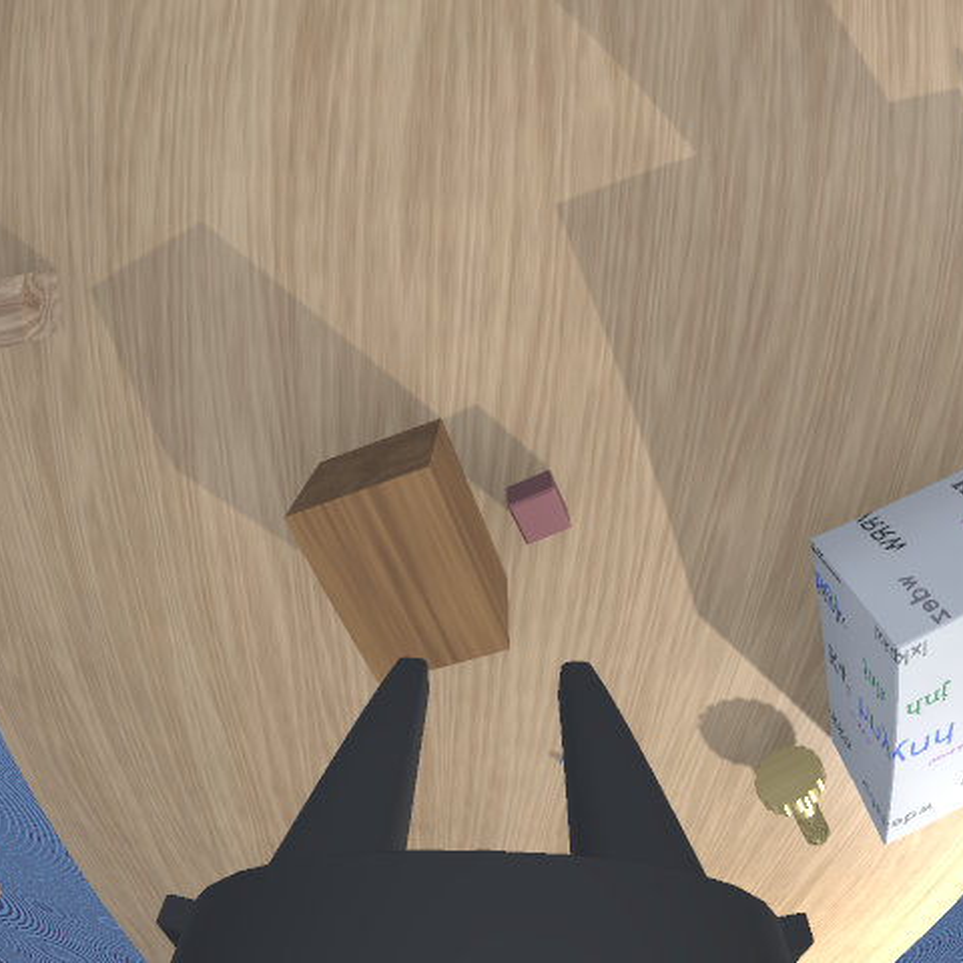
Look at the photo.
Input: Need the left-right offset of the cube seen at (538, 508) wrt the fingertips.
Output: 1.4 centimetres to the right
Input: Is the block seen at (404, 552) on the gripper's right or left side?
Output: Left
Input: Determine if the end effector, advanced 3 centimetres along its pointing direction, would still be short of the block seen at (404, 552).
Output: Yes
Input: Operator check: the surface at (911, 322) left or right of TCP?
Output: Right
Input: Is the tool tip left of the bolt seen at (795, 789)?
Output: Yes
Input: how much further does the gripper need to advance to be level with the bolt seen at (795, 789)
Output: 8.7 centimetres
